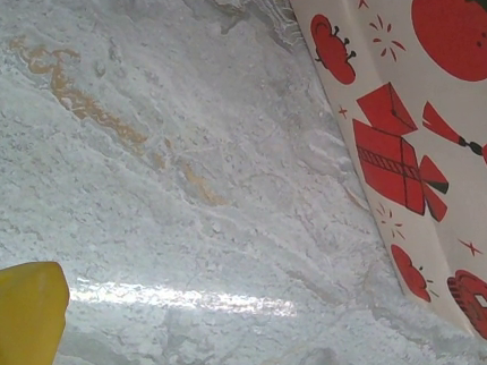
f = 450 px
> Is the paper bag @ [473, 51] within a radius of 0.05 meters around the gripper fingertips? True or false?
False.
